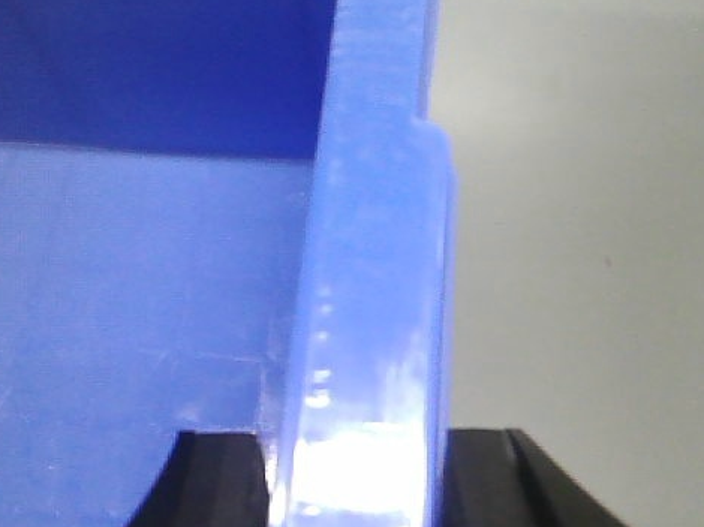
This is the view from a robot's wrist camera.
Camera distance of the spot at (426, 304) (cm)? 10 cm
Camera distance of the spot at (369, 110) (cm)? 11 cm
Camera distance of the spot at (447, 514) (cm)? 10 cm
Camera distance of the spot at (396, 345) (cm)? 10 cm
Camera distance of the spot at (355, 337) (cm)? 10 cm
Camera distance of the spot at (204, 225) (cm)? 31 cm
